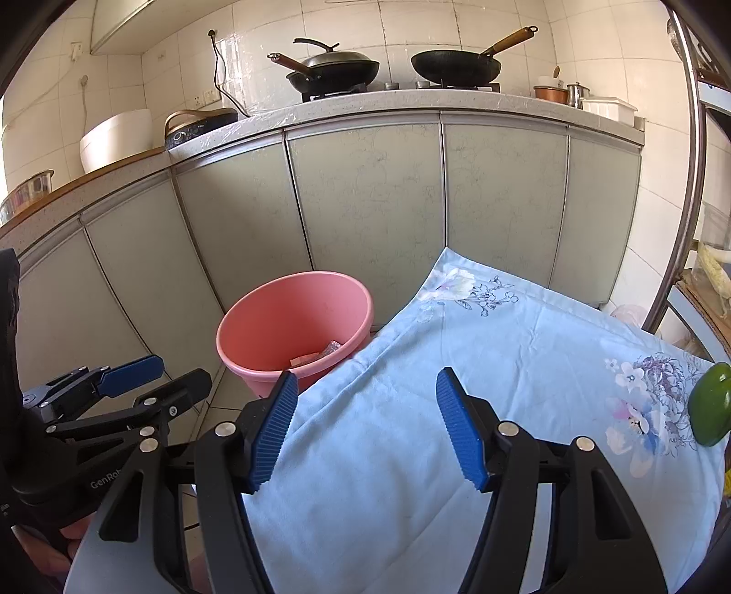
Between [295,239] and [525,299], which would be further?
[295,239]

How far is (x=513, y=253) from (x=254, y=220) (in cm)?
77.6

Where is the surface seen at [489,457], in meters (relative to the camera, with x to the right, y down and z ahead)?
(0.034, 0.044, 0.064)

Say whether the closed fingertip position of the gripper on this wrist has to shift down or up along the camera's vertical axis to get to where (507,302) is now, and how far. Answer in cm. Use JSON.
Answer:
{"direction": "up", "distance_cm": 3.5}

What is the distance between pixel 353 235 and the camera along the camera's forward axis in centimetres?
76.4

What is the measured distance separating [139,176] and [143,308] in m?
0.34

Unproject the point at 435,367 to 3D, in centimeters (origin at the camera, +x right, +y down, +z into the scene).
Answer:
(7.1, 6.8, 28.1)

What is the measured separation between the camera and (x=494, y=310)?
32.5cm

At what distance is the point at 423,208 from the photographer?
0.71 m

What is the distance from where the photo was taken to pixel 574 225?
0.69 m

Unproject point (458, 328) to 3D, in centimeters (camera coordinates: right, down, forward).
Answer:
(10.8, 3.2, 31.8)

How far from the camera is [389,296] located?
2.897 ft

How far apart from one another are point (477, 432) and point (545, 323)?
291 millimetres

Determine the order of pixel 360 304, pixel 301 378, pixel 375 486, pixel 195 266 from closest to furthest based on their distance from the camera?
pixel 375 486 → pixel 301 378 → pixel 360 304 → pixel 195 266

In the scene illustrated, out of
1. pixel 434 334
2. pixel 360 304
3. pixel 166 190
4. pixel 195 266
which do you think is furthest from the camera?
pixel 195 266

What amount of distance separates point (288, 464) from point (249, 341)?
253 mm

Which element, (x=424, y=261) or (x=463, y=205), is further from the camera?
(x=424, y=261)

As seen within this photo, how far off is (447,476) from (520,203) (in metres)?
0.74

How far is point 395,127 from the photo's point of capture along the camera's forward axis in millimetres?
586

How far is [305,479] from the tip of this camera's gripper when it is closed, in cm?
14.0

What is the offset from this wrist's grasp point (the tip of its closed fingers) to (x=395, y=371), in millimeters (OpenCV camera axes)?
(29, 36, 155)

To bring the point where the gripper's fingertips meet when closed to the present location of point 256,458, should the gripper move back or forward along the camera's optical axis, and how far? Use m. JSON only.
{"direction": "back", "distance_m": 0.064}

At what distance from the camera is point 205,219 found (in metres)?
0.73

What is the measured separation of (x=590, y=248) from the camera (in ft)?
2.41

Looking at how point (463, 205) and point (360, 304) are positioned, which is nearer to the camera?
point (360, 304)

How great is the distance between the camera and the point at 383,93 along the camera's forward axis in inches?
20.61

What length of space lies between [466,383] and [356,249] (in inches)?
23.27
